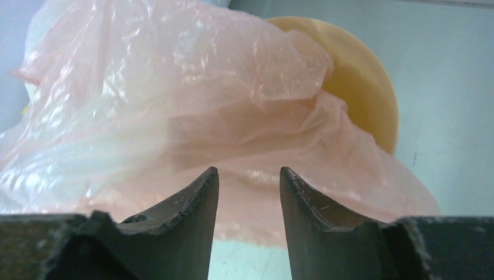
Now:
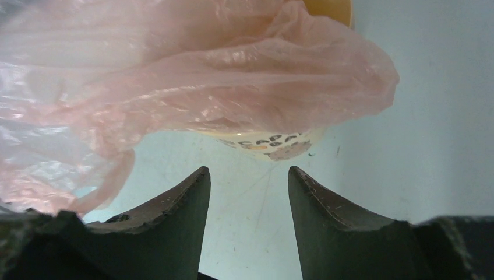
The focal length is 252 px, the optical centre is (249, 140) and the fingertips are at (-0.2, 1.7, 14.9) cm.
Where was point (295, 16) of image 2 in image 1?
[336, 120]
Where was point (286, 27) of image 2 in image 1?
[326, 132]
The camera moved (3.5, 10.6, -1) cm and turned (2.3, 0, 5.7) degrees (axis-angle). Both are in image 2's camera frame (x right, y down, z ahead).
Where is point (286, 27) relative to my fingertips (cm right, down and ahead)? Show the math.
In image 1: (326, 132)
Lens distortion: small
Corrected for the turn = (326, 132) rotated by (-2.3, 0, -5.7) degrees = (325, 135)
Parallax in y = 135 - 27 = 108 px
Pixels from centre = 135 - 140 = -5 px
Depth = (focal length · move down - pixels from centre · move ahead) / parallax = (252 · 10.6 - (-5) · (-1)) / 108 = (2671.2 - 5) / 108 = 2666.2 / 108 = 24.7 cm
Right of the camera = (x - centre x) · depth / focal length = (286 - 249) · 24.7 / 252 = 3.6 cm
Down from the camera = (y - centre y) · depth / focal length = (27 - 140) · 24.7 / 252 = -11.1 cm
Offset = (right, down, depth) - fingertips = (3.6, -11.1, 24.7) - (-0.2, 1.7, 14.9) = (3.8, -12.8, 9.8) cm
Between the fingers? no
